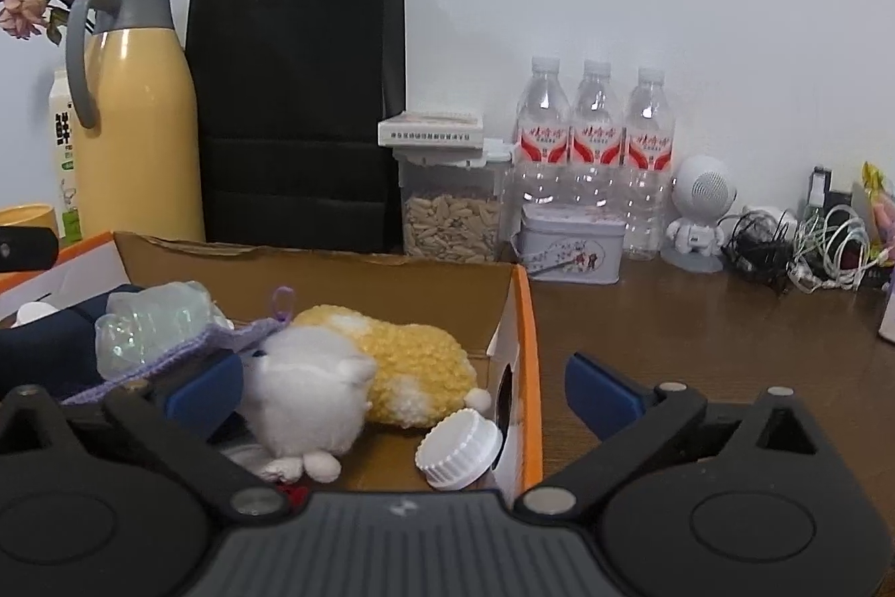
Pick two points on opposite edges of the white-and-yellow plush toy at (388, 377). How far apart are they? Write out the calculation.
Physical size ≈ 5.1 cm
Edge pixels: (379, 422), (400, 325)
Apparent size = √((400 - 379)² + (422 - 325)²) = 99 px
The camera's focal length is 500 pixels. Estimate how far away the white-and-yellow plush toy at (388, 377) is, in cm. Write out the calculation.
Depth = focal length · physical size / apparent size = 500 · 5.1 / 99 = 25.8 cm
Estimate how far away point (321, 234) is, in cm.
53.6
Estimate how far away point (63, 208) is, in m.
0.526
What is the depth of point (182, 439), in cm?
6.8
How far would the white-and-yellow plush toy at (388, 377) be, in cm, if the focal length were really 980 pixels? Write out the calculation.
Depth = focal length · physical size / apparent size = 980 · 5.1 / 99 = 50.5 cm
